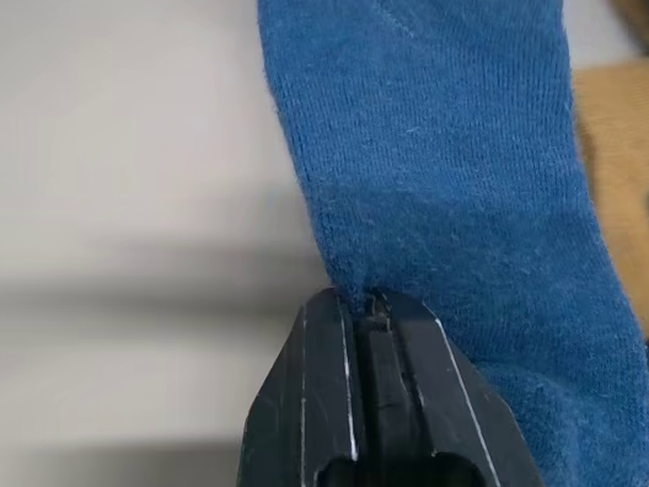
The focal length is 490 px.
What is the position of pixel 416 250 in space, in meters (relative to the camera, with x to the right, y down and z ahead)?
(0.019, 0.001, 0.101)

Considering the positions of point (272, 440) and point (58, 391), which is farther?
point (58, 391)

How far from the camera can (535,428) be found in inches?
3.57

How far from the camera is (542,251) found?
11.1 centimetres

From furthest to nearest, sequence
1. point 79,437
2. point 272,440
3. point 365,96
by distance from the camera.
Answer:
1. point 365,96
2. point 79,437
3. point 272,440

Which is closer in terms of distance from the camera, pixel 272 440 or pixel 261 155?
pixel 272 440

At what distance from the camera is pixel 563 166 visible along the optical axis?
0.398 feet

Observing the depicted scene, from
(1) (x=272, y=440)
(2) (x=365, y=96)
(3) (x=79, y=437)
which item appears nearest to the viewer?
(1) (x=272, y=440)

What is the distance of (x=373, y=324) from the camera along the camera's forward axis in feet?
0.253

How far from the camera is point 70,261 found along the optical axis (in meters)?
0.097

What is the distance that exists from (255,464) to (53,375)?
54 millimetres

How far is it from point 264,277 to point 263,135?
0.035 metres

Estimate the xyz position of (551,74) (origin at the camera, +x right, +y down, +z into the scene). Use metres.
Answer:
(0.059, -0.044, 0.128)

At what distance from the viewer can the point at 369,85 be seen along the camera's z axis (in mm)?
113

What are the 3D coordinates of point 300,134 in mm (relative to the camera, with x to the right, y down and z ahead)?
(-5, -23, 105)

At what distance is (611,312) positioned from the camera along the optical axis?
0.356 ft

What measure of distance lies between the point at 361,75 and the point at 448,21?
0.032m

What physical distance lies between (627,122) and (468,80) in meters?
0.061

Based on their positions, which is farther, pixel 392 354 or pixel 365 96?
pixel 365 96

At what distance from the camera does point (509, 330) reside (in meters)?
0.101

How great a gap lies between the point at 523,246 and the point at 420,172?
0.028 m

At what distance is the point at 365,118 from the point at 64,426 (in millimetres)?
88

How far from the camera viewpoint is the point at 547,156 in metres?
0.121
